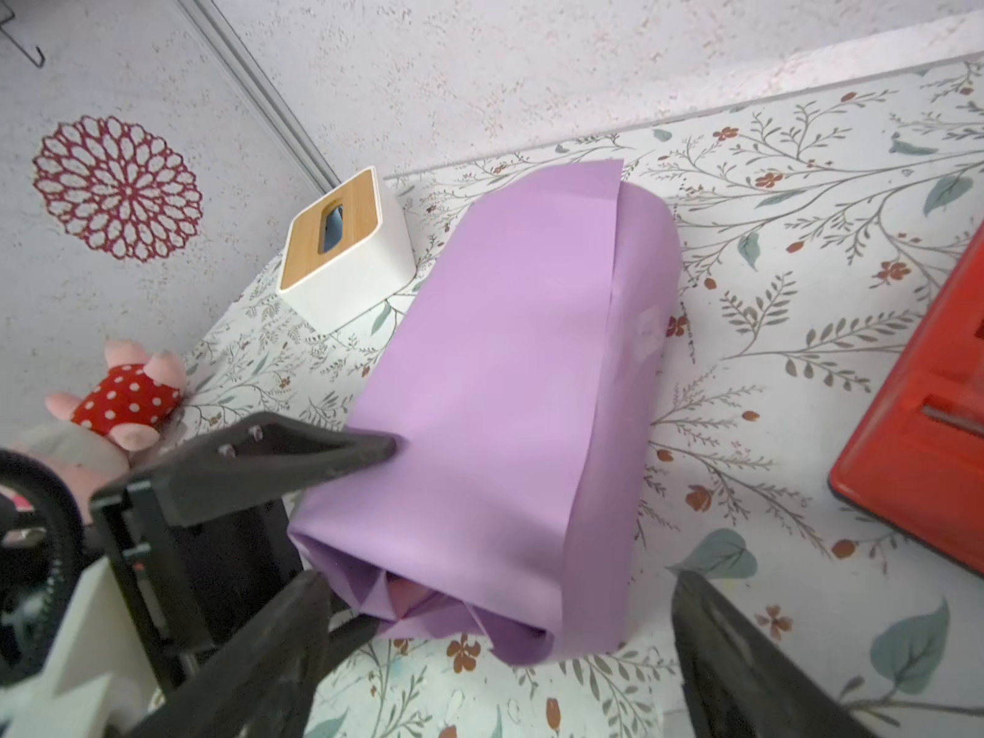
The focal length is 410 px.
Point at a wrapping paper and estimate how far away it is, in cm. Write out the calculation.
Position in the image: (491, 383)
Edge pixels: (447, 636), (522, 177)
Span in pixels = sqrt((522 - 447)^2 + (636 - 177)^2) = 465 px
Real span: about 22.4 cm
Depth = focal length * real span / span in pixels = 410 * 22.4 / 465 = 19.8 cm
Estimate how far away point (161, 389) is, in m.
0.451
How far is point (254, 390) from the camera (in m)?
0.432
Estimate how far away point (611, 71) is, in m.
0.427
